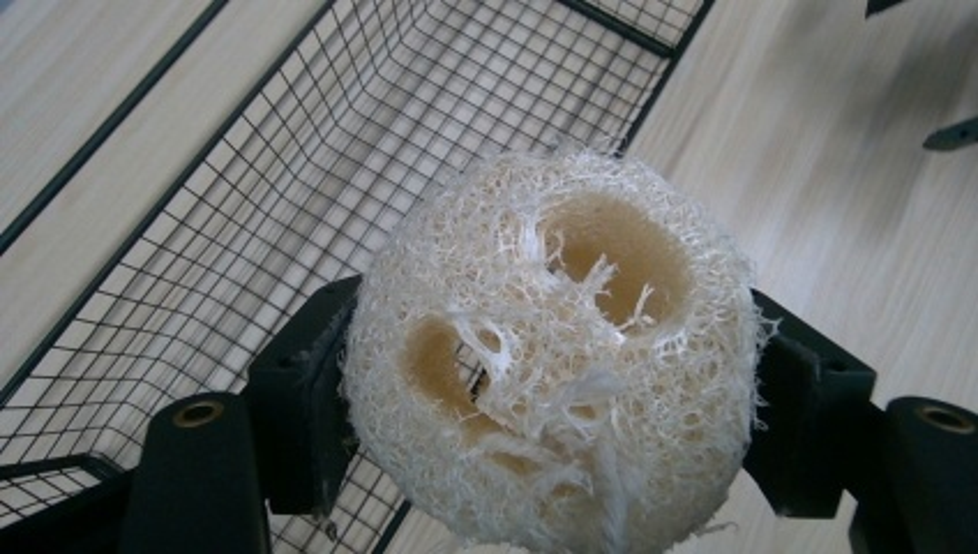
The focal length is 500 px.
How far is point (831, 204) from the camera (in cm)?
29.1
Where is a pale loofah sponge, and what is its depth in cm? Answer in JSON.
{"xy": [575, 455], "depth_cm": 6.6}
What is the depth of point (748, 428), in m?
0.07
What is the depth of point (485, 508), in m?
0.07
